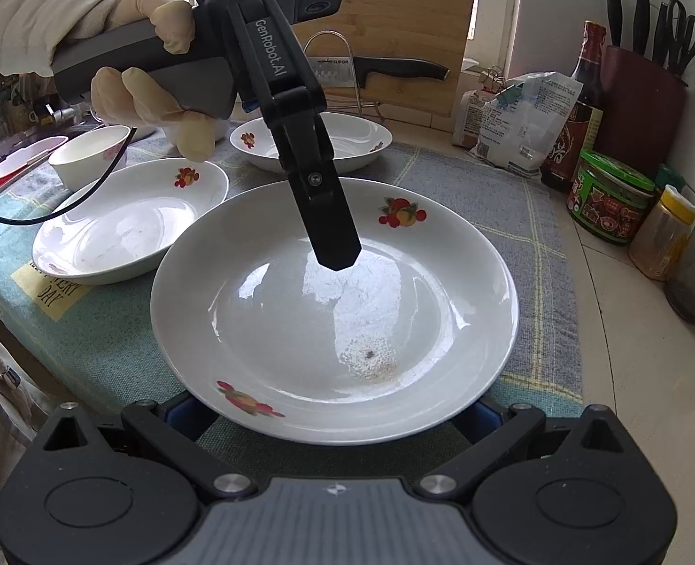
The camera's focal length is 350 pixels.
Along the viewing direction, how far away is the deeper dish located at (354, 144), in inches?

15.7 inches

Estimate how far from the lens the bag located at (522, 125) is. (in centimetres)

37.1 centimetres

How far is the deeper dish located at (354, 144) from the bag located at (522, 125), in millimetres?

217 millimetres

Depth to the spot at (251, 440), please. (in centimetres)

14.5 centimetres

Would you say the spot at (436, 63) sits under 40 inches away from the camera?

yes

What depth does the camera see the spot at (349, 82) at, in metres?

0.431 metres

